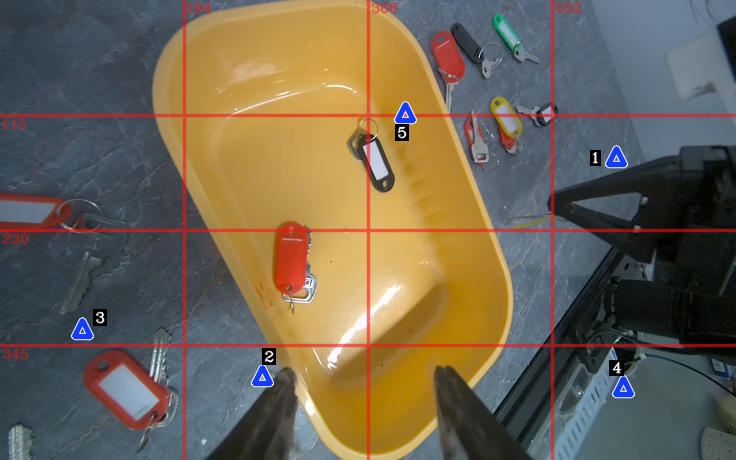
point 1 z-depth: 41.6 cm
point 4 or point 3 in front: Point 3
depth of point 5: 20.6 cm
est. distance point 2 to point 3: 10.4 cm
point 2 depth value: 18.0 cm
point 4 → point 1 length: 32.6 cm
